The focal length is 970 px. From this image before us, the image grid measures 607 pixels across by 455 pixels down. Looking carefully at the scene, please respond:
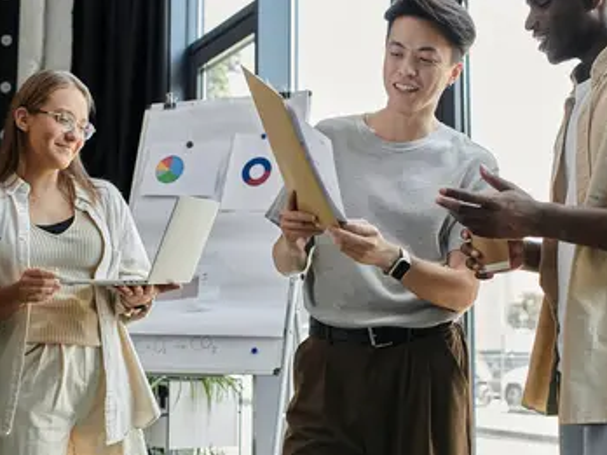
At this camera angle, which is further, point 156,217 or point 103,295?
point 156,217

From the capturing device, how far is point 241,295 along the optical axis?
2.65 m

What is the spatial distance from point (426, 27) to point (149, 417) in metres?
0.90

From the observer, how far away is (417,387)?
1544mm

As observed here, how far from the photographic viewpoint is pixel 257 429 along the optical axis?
3.48 meters

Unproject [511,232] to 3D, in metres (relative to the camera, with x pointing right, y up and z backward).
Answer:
(0.26, -0.01, -1.22)

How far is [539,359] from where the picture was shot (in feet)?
4.70

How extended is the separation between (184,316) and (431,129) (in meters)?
1.21

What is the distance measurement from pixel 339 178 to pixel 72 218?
21.5 inches

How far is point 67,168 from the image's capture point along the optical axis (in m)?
1.91

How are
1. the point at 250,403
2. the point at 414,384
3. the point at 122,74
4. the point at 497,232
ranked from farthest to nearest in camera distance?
the point at 122,74, the point at 250,403, the point at 414,384, the point at 497,232

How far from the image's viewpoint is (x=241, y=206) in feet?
8.88

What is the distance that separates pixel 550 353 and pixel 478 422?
4.01 ft

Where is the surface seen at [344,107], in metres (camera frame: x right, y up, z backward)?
(0.13, 0.39, -3.14)

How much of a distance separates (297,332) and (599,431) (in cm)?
149

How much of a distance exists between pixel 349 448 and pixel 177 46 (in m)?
3.05

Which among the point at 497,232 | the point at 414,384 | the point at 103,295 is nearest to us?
the point at 497,232

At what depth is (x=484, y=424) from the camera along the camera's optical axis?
8.44 feet

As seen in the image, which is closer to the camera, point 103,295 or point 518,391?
point 103,295

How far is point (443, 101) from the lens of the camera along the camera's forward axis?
8.64 ft

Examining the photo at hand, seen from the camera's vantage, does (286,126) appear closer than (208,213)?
Yes

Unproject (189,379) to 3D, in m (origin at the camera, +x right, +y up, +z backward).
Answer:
(-0.39, -0.52, -3.31)

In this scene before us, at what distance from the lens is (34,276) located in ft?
5.50
